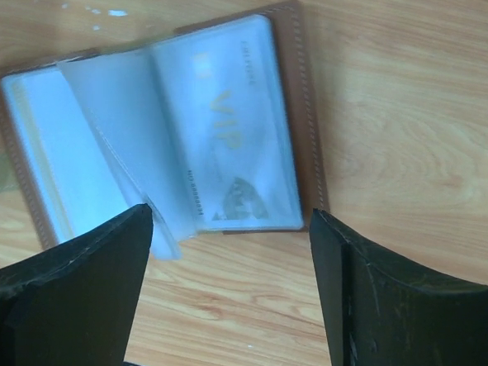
Q: How should the gripper move sideways to line up with the loose sleeve at <132, 153>: to the left or to the right?
A: left
Q: With the loose sleeve at <132, 153> as the goal, is the required motion of the credit card marked VIP at <227, 132> to the left or to the right in the image?
A: left
Q: Moving forward 5.2 centimeters, would the gripper's fingertips go farther than the loose sleeve at <132, 153>? True or false?
A: true
